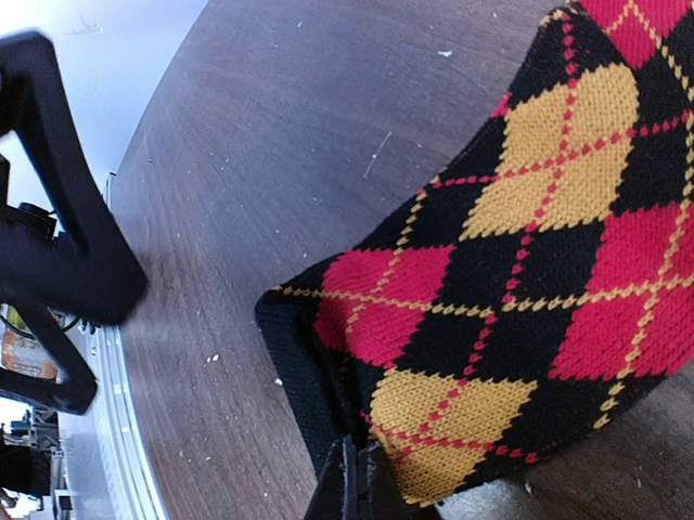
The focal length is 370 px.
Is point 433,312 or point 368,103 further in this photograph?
point 368,103

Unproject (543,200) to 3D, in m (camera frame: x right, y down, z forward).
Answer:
(0.042, -0.013, 0.073)

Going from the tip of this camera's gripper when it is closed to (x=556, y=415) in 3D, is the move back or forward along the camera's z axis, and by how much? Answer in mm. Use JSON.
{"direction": "back", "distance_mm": 29}

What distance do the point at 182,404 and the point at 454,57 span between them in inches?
8.18

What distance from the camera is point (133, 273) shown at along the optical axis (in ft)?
0.231

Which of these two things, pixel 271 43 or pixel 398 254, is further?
pixel 271 43

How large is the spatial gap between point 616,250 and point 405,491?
0.074m

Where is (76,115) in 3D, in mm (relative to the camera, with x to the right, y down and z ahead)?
(-445, -230, 446)

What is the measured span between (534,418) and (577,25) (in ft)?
0.289

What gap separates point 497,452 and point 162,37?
2.110 feet

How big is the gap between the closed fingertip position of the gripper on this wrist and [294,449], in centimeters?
3.5

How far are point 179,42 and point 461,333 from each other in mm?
618

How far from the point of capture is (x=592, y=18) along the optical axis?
61mm

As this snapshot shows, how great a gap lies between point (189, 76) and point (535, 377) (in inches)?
15.57

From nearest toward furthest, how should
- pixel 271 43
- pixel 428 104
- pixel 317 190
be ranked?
pixel 428 104, pixel 317 190, pixel 271 43

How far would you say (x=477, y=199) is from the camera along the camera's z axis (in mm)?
85

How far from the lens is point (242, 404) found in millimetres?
141

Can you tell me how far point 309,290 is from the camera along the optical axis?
0.361 ft

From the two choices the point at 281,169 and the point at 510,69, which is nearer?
the point at 510,69

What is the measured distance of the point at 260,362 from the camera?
0.138 m

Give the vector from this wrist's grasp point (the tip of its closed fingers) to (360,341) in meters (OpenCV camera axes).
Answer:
(0.000, -0.032, 0.004)

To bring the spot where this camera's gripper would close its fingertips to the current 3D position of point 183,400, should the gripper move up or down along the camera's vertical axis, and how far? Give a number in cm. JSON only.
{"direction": "down", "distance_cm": 2.3}

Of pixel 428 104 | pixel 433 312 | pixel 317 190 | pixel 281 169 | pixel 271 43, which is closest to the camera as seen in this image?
pixel 433 312

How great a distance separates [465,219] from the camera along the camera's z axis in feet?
0.284

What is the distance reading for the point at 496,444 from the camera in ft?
0.227

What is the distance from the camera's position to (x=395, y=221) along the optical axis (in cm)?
10.1

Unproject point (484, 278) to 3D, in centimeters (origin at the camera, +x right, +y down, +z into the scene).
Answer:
(3.0, 0.5, 8.0)
